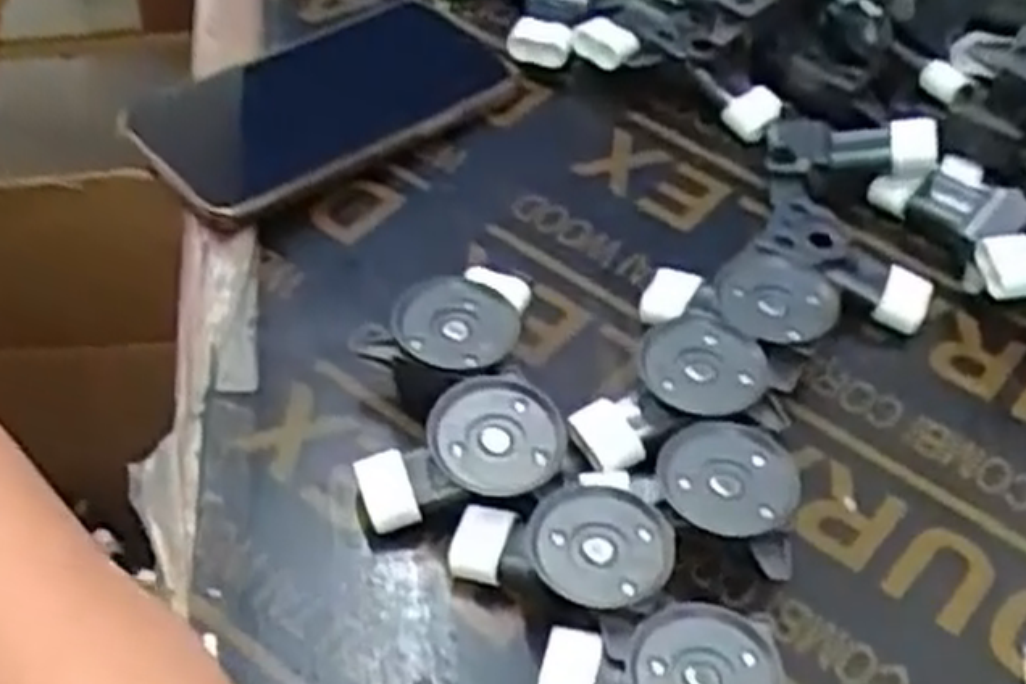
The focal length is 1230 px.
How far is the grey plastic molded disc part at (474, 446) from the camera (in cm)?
39.9
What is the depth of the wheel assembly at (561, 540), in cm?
38.5
